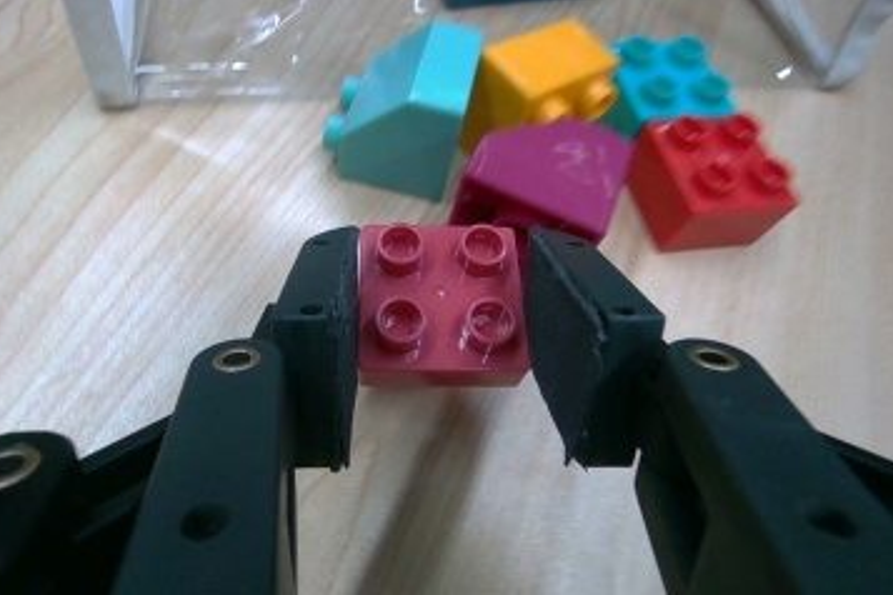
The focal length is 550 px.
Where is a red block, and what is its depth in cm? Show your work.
Pixel: (441, 311)
Endpoints: (443, 226), (443, 383)
Size in the image = 383 − 226 = 157 px
Actual size ≈ 3.2 cm
Depth = focal length × actual size ÷ size in the image = 550 × 3.2 ÷ 157 = 11.2 cm
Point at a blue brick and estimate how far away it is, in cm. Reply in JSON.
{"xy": [669, 83], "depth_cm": 15.1}
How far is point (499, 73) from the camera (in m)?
0.131
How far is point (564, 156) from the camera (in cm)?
11.7
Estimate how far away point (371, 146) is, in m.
0.135
